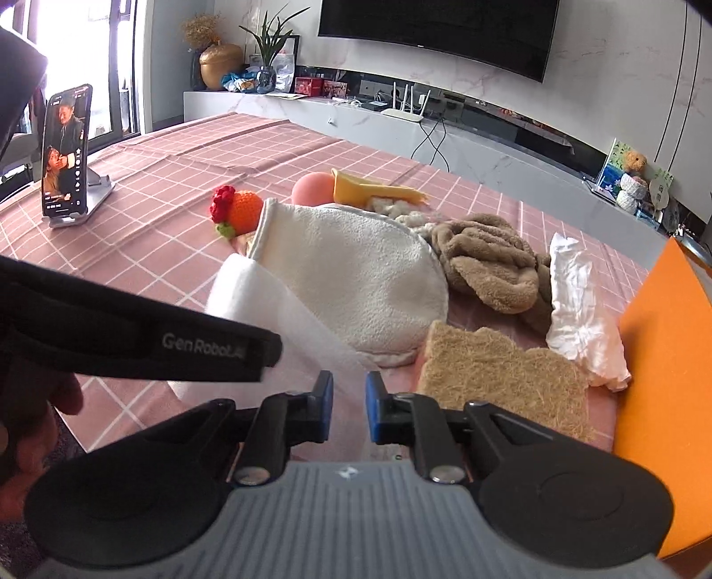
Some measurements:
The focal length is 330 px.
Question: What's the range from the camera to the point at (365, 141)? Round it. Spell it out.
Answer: five feet

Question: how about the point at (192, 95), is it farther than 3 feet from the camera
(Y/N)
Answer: Y

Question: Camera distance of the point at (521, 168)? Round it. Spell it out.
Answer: four feet

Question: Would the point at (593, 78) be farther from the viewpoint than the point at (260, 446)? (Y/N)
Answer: Y

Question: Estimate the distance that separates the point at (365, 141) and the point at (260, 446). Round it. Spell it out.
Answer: five feet

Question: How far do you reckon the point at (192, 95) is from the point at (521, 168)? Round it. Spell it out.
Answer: seven feet

